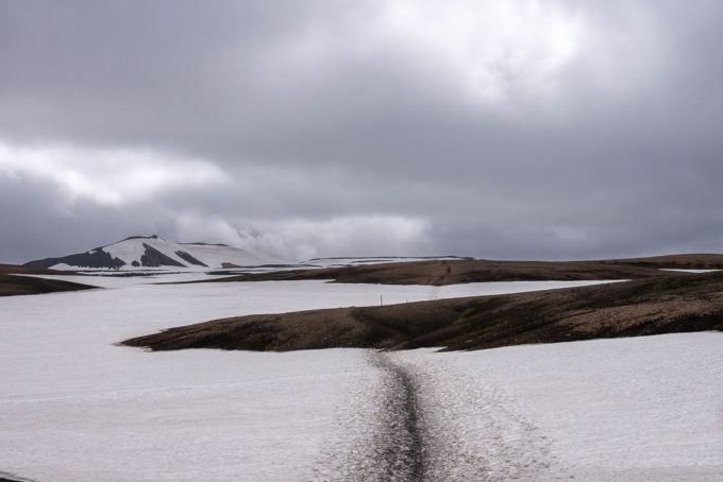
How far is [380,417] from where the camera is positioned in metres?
24.8

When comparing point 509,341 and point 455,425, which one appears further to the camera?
point 509,341

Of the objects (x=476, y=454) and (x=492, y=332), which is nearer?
(x=476, y=454)

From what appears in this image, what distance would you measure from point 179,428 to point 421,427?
987 centimetres

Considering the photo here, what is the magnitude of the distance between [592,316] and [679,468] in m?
33.0

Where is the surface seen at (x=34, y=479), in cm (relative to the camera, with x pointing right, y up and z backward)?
(-967, -709, -1780)

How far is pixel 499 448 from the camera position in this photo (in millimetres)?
19527

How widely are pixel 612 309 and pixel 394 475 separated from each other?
120 ft

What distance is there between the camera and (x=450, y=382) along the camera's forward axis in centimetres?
3205

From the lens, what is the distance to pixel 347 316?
203 ft

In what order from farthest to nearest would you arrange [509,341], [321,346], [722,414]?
1. [321,346]
2. [509,341]
3. [722,414]

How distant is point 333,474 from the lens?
17.7m

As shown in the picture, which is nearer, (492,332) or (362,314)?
(492,332)

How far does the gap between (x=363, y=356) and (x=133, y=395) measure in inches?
729

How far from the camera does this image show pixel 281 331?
193ft

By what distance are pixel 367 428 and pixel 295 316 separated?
4239 cm

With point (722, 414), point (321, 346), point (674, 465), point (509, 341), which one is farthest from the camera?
point (321, 346)

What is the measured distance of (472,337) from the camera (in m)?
50.2

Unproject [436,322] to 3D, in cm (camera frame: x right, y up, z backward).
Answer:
(756, -832, -6136)

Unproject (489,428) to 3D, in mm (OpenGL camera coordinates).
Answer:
(4715, -6939, -22146)

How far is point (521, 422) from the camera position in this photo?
74.3ft

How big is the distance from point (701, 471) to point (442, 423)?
10.0 metres

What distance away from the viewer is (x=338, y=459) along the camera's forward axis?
19.1 meters
